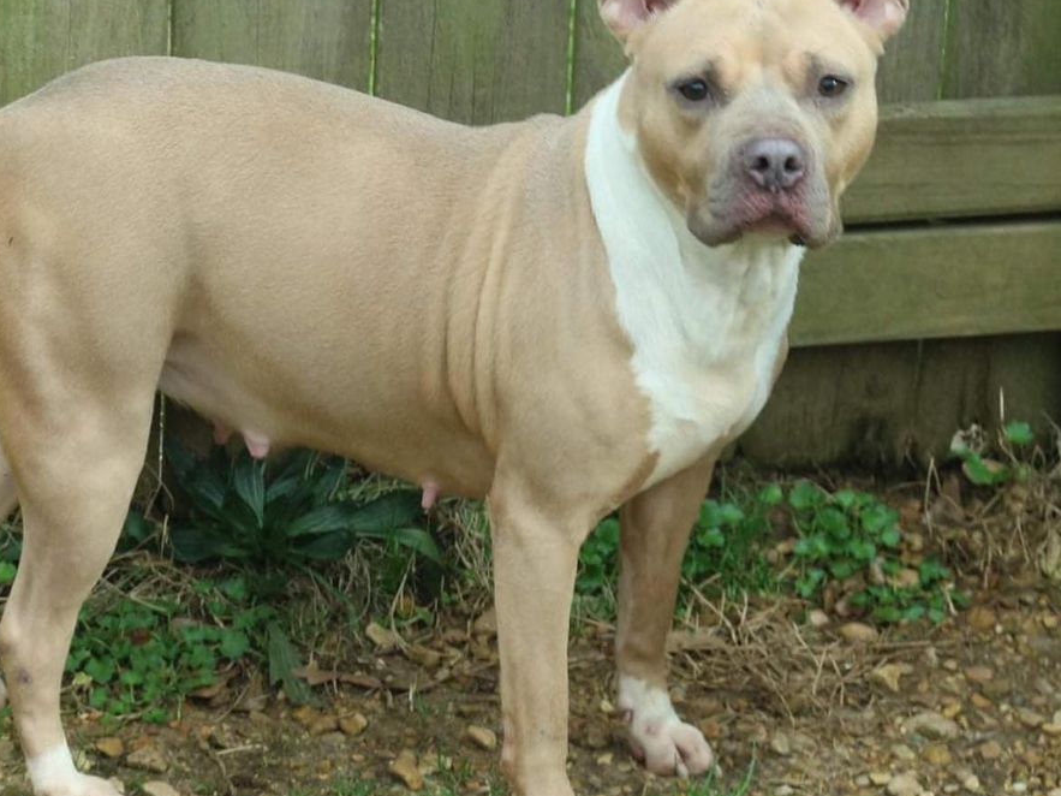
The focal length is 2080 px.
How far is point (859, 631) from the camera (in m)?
4.67
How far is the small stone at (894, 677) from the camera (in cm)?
451.6
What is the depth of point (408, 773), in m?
4.09
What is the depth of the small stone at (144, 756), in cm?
408.6
